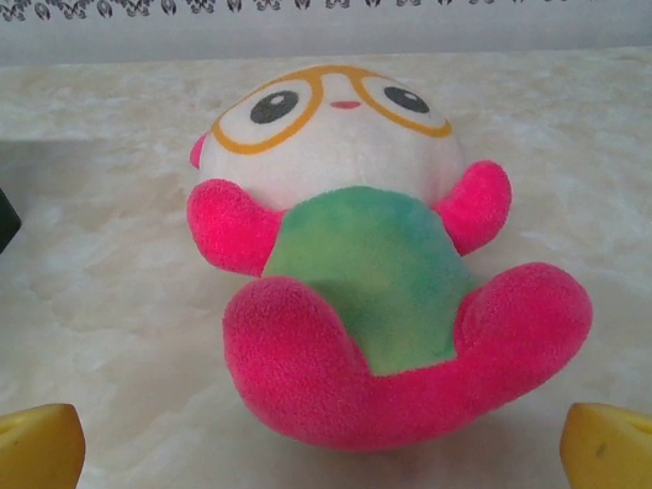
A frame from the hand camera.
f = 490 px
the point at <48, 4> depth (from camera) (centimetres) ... 42.9
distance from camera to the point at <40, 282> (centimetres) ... 24.9
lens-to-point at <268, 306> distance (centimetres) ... 12.2
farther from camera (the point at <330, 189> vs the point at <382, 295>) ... point at <330, 189>
